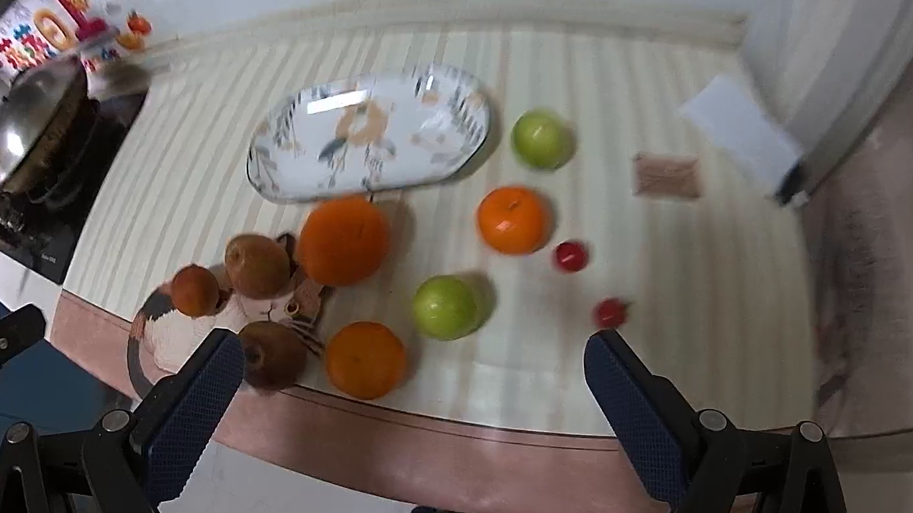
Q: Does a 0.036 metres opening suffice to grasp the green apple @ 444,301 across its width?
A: No.
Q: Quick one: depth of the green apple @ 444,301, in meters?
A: About 0.304 metres.
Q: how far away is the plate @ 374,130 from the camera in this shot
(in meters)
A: About 0.458 metres.
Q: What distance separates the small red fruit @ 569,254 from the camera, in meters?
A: About 0.333 metres.
